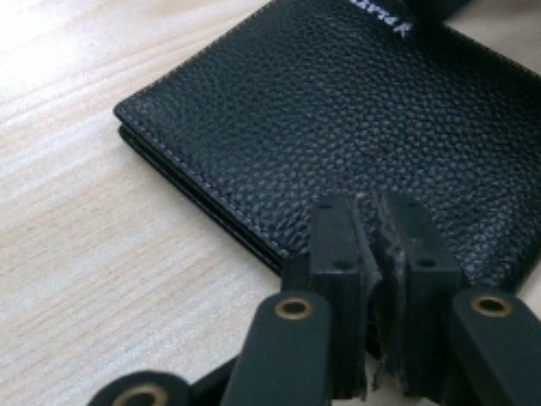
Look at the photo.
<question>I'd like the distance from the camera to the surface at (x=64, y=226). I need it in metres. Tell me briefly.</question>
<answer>The distance between the lens and the surface at (x=64, y=226) is 0.135 m.</answer>
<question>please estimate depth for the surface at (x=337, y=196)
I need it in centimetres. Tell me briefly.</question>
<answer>In this image, the depth of the surface at (x=337, y=196) is roughly 10.0 cm.</answer>
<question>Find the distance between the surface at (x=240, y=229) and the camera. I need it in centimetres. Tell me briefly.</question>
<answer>From the viewpoint of this photo, the surface at (x=240, y=229) is 12.7 cm away.</answer>
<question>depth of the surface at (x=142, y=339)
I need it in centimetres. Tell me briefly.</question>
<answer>The surface at (x=142, y=339) sits 11.9 cm from the camera.</answer>
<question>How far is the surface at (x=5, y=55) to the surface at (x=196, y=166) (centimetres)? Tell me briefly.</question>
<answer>The straight-line distance between the surface at (x=5, y=55) and the surface at (x=196, y=166) is 8.5 cm.</answer>
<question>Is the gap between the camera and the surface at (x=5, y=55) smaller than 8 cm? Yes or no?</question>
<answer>No.</answer>
